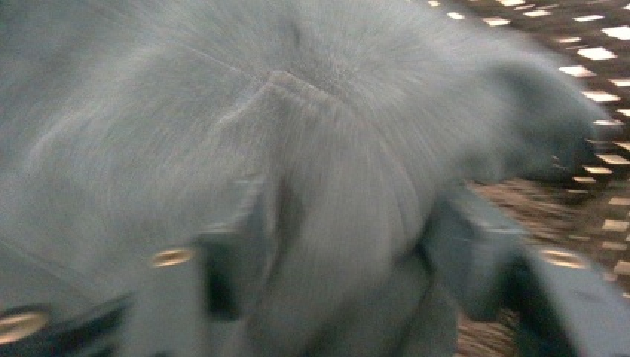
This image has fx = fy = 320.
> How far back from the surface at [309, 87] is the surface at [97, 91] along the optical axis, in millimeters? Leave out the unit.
21
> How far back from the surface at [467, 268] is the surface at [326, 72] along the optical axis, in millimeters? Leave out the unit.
61
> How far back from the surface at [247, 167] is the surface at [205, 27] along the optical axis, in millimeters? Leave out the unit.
31
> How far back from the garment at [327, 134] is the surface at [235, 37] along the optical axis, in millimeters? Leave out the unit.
30
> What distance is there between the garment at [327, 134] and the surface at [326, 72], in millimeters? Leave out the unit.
33
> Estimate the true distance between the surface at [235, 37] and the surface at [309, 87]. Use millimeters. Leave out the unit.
51
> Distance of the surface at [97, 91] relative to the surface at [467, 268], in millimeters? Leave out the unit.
178
